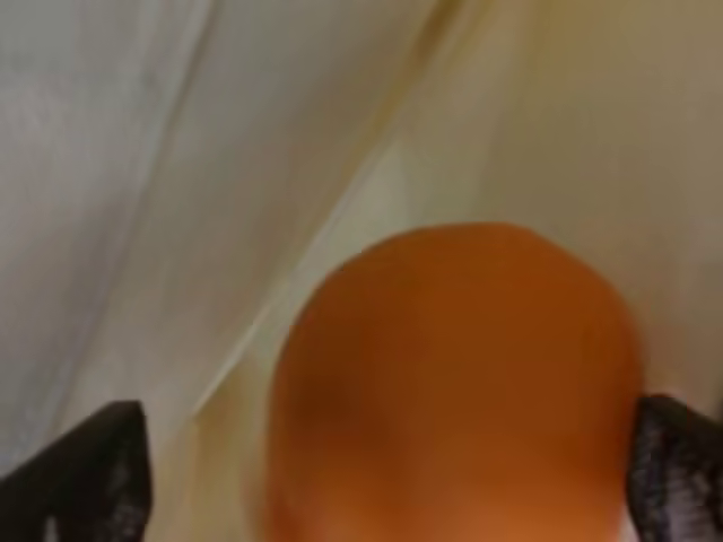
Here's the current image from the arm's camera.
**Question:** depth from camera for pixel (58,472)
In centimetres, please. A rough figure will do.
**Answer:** The depth is 9 centimetres.

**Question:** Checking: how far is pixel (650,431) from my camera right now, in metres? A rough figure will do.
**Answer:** It's roughly 0.11 metres from the lens.

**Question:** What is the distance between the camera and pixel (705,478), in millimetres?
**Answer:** 98 millimetres.

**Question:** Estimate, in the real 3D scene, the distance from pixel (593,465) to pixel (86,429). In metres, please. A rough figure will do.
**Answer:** roughly 0.08 metres

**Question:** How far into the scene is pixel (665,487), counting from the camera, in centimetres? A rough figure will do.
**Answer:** It's roughly 11 centimetres from the lens.

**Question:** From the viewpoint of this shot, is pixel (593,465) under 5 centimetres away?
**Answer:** No

